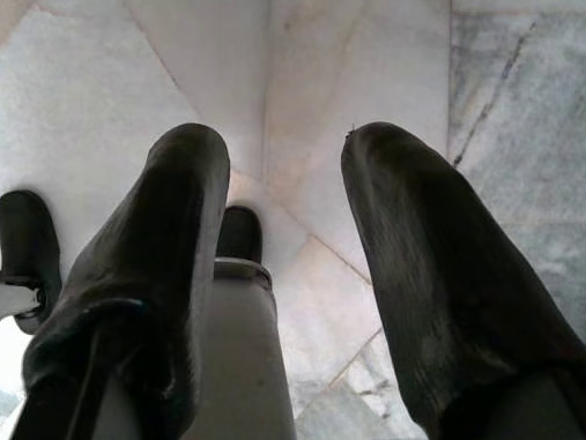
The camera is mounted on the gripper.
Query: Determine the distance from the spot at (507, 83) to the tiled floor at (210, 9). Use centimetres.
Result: Looks like 41.7 centimetres.
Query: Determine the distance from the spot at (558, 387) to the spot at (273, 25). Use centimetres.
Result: Looks like 60.9 centimetres.
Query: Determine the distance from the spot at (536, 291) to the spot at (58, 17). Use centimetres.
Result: Looks like 67.7 centimetres.
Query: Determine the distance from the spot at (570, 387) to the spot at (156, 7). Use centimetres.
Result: Looks like 64.3 centimetres.
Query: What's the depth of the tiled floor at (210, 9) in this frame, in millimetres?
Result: Looks like 598 millimetres.
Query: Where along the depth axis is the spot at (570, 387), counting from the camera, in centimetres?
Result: Roughly 7.0 centimetres from the viewpoint.
